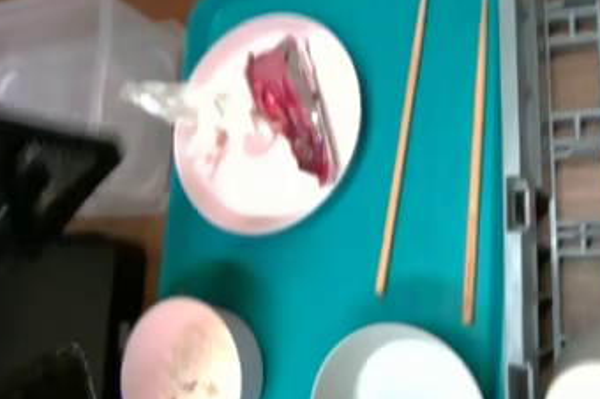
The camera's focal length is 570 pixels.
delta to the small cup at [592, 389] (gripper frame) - 10.1 cm right, 12.3 cm down, 11.8 cm forward
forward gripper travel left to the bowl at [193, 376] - 28.0 cm
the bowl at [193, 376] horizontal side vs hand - Left
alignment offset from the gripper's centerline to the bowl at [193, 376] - 14.0 cm left, 27.7 cm down
